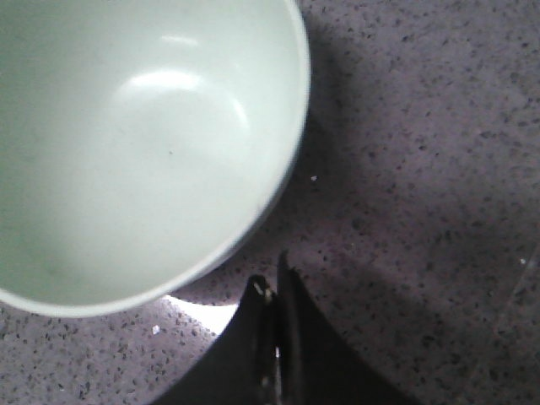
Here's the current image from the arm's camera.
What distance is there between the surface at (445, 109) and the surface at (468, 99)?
0.9 centimetres
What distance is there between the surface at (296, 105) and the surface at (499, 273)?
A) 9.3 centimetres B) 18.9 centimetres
A
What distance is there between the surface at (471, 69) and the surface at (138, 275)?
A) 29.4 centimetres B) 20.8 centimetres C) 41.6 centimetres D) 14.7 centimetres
D
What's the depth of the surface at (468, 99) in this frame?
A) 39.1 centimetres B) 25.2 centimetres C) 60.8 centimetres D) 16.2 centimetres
D
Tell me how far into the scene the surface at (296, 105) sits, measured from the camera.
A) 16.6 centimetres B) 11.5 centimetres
B
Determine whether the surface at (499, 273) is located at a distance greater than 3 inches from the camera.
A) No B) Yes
B
